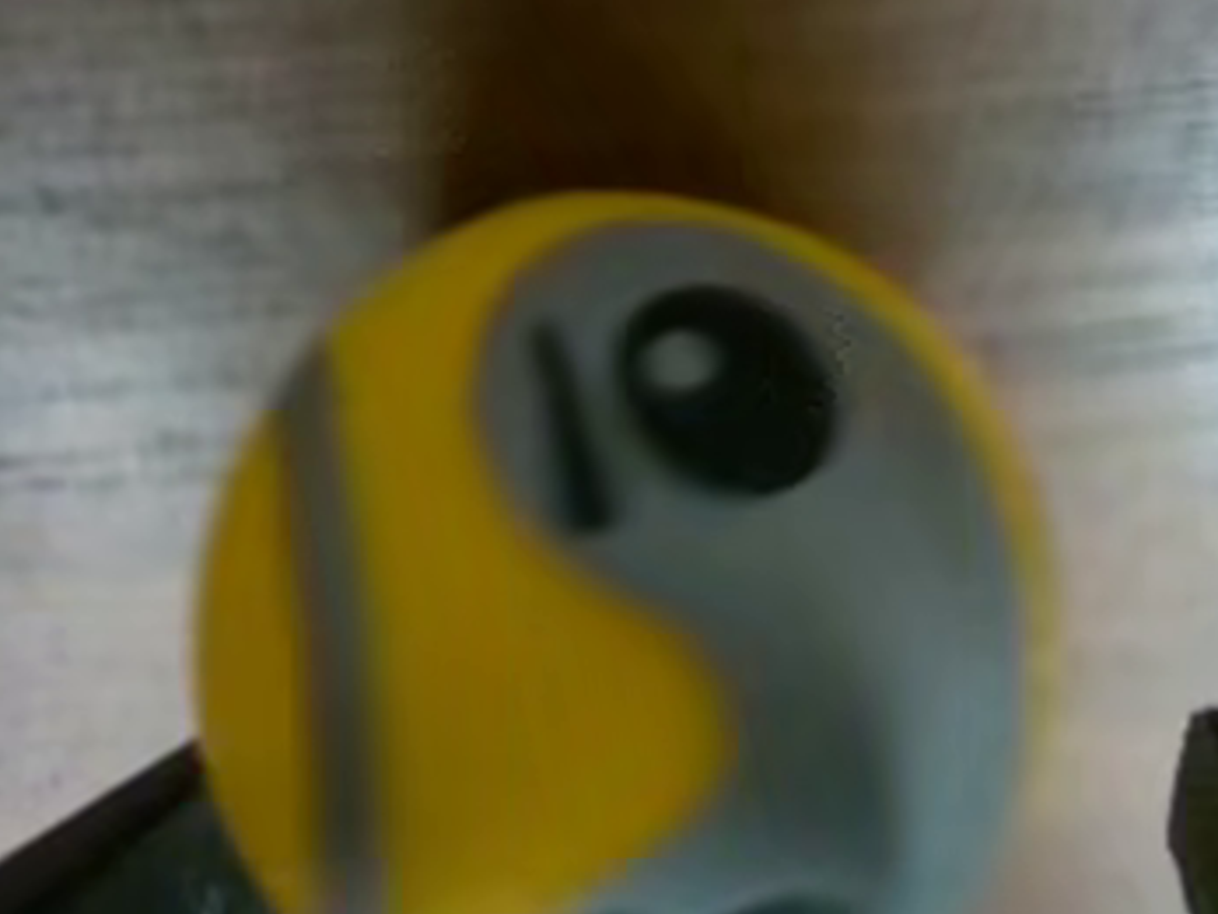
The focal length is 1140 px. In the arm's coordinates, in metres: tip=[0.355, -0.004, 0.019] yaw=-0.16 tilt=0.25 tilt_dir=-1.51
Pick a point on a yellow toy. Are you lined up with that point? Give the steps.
Yellow toy: at (624, 607)
Where the gripper would land: (716, 497)
Error right in the picture ~ -0.007 m
Error up in the picture ~ 0.035 m (measured in the arm's xy plane; from this camera angle, the point appears below the landing spot)
Picture right, in the arm's axes = (cos(yaw), sin(yaw)) = (cos(-0.16), sin(-0.16)) = (0.987, -0.159)
Picture up, in the arm's axes = (-sin(yaw), cos(yaw)) = (0.159, 0.987)
Move = error right * picture right + error up * picture up = -0.007 * (0.987, -0.159) + 0.035 * (0.159, 0.987) = (-0.001, 0.036) m
Goal = tip + move = (0.355, -0.004) + (-0.001, 0.036) = (0.354, 0.032) m
Distance to move = sqrt((-0.001)**2 + 0.036**2) = 0.036 m
Lined up (within 0.02 m)? 0.036 >= 0.02, so no
